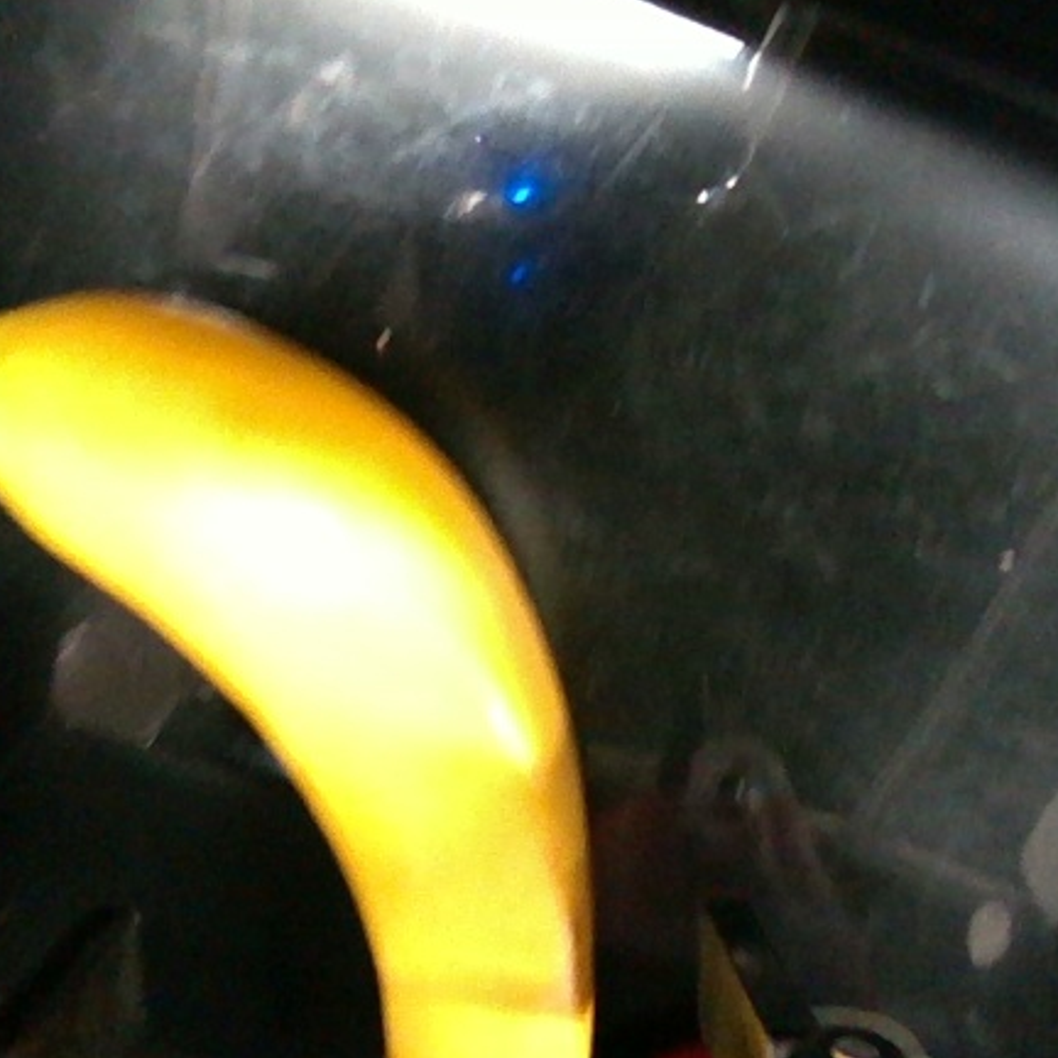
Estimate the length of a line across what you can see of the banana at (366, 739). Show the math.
Real span ≈ 12.5 cm
Opposite edges: (10, 313), (592, 1010)
Span in the image = √((592 - 10)² + (1010 - 313)²) = 908 px
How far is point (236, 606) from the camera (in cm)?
11.3
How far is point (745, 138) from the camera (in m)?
0.12
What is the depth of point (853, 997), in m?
0.18
